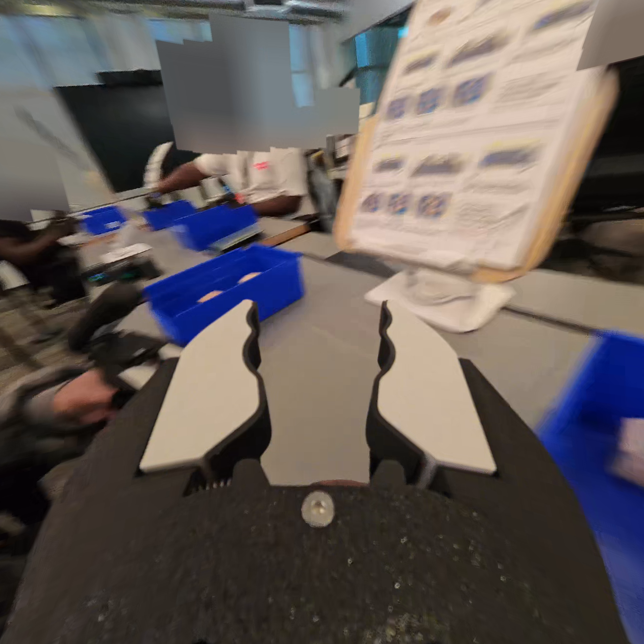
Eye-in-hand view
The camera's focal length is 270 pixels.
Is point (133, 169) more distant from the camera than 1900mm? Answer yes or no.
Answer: Yes.
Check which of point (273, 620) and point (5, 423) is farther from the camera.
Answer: Point (5, 423).
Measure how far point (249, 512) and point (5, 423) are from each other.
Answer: 498mm.
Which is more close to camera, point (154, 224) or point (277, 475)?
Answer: Point (277, 475).
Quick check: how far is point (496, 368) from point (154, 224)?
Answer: 1786mm.
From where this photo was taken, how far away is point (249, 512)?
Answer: 49mm.
